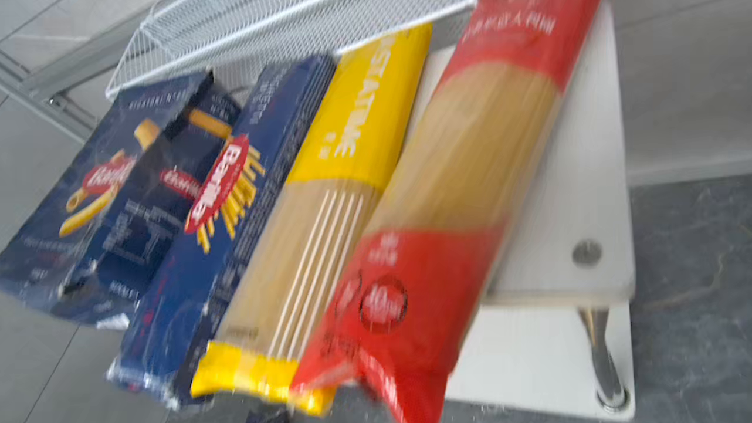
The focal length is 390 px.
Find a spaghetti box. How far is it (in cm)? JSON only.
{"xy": [178, 314], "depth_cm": 23.2}
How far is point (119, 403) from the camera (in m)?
0.76
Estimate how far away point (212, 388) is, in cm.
21.9
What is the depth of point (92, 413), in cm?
71.7
